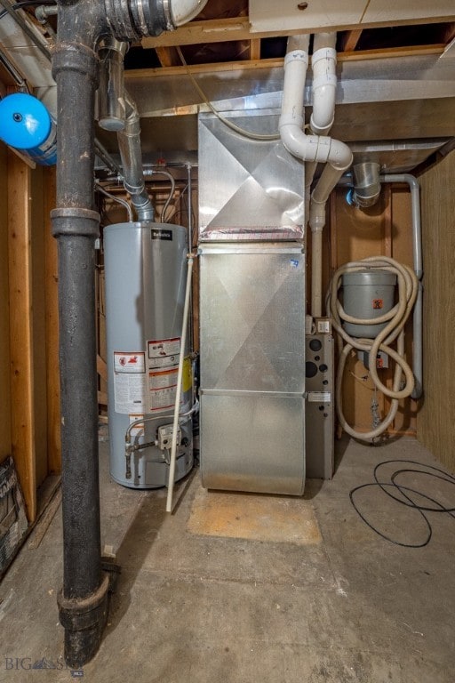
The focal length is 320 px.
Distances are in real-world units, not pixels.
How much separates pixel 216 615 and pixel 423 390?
2.22 m

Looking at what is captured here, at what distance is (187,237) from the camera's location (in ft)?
7.00

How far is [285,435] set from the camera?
1.82 m

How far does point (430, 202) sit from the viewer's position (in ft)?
7.88

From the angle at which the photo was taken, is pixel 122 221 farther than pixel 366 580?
Yes

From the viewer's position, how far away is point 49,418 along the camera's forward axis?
2090 millimetres

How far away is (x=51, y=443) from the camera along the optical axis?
2.11m

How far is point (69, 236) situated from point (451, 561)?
6.88ft

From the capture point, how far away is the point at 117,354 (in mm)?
1929

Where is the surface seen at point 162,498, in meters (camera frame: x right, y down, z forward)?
(-0.40, 0.95, 1.92)

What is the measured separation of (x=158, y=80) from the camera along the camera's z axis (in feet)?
5.54

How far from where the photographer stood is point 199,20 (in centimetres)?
140

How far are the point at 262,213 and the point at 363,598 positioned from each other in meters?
1.85

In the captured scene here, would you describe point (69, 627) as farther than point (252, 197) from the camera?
No

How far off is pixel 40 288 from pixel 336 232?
2.30 m

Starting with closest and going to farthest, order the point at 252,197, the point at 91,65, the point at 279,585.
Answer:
1. the point at 91,65
2. the point at 279,585
3. the point at 252,197

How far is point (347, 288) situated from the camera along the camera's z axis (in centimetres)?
249

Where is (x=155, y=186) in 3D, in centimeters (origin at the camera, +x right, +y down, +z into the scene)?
(-61, -131, 267)

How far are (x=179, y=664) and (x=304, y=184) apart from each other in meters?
2.13

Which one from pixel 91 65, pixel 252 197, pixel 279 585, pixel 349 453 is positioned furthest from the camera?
pixel 349 453

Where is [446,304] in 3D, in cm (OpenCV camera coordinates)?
(156, -26, 226)

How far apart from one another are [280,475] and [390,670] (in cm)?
88
